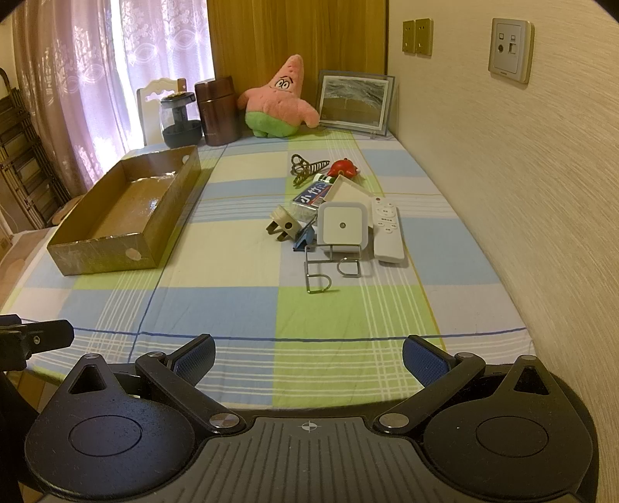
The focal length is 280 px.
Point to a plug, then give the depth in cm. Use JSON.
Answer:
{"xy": [282, 226], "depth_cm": 38.2}

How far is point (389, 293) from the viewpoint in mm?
330

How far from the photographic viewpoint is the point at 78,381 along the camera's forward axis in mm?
61

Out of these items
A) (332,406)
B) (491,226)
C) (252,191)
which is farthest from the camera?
(252,191)

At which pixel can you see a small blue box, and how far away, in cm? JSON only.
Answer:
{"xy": [312, 195], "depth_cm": 43.8}

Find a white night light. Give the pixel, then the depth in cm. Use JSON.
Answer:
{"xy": [342, 226], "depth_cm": 36.5}

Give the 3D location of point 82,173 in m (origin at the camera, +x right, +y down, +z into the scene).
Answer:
(-1.701, -0.709, 1.606)

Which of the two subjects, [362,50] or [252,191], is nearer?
[252,191]

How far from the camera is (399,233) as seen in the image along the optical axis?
1.262ft

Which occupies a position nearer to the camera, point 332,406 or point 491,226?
point 332,406

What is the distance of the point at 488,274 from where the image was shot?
340 mm

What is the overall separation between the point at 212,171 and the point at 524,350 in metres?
0.658

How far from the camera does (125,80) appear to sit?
4.043 ft

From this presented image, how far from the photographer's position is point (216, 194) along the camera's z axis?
525mm

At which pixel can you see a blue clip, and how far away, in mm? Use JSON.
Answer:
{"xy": [303, 238], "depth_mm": 384}

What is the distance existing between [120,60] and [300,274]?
1.858 metres

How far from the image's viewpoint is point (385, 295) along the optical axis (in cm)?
32.8

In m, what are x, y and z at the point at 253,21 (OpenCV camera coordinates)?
(-0.152, -0.683, 0.575)

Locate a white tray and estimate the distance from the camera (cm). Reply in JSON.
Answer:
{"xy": [346, 190], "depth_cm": 45.5}

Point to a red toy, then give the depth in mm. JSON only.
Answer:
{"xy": [344, 167], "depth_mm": 495}

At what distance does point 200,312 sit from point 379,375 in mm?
210

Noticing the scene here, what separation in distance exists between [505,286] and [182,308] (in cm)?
41.8

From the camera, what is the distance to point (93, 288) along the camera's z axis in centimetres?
35.4
